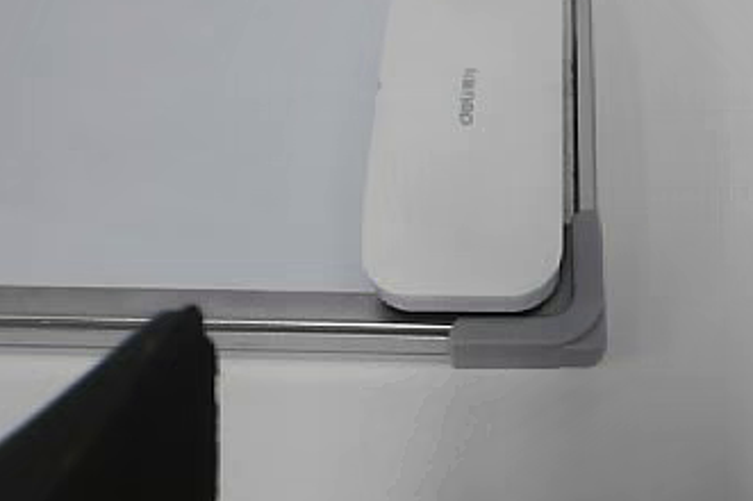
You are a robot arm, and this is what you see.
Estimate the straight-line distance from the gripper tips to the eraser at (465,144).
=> I'd put it at 258 millimeters.
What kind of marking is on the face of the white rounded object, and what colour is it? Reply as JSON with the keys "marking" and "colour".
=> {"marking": "small printed lettering", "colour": "grey"}
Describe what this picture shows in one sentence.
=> A white rounded block, which looks like a board eraser, rests on the lower right corner of a metal-framed whiteboard, with a dark gripper finger at the lower left.
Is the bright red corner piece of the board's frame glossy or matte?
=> The corner piece is grey, not red.
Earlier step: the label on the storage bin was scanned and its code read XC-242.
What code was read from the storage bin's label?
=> The storage bin's label read XC-242.
